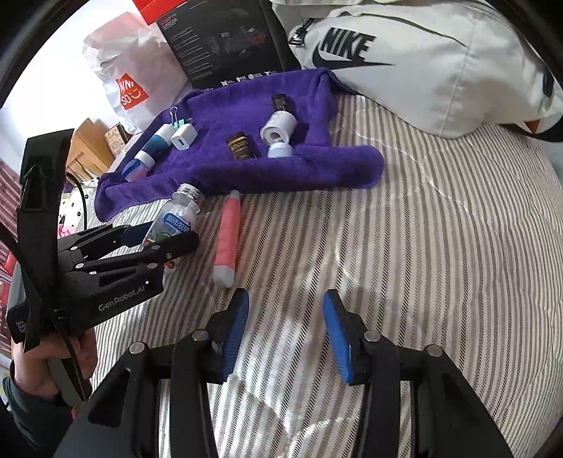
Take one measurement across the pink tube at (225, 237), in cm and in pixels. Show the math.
Physical size ≈ 1.8 cm
Endpoints: (216, 237), (238, 239)
Size in the image = √((238 - 216)² + (239 - 237)²) = 22 px
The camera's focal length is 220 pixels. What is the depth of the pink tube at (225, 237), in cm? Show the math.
Distance = focal length · physical size / size in the image = 220 · 1.8 / 22 = 18.0 cm
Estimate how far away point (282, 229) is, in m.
0.171
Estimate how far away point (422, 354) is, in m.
0.066
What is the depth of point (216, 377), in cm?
6.2
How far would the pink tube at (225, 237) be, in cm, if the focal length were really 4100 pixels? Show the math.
Distance = focal length · physical size / size in the image = 4100 · 1.8 / 22 = 335.5 cm
